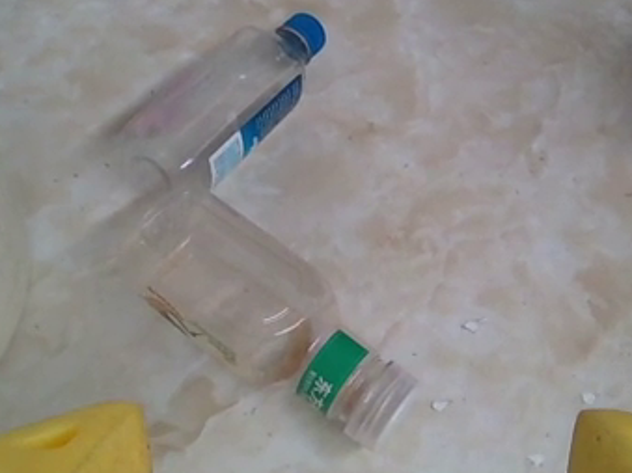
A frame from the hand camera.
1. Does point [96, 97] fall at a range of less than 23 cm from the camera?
no
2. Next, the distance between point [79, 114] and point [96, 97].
Roughly 1.8 cm in a straight line.
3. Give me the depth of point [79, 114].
48.3 cm, roughly.
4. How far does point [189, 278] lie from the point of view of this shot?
About 42.0 cm.
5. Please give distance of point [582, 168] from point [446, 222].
I'd say 11.0 cm.
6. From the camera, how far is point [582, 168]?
Around 48.4 cm.
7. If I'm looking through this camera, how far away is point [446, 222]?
I'd estimate 45.3 cm.
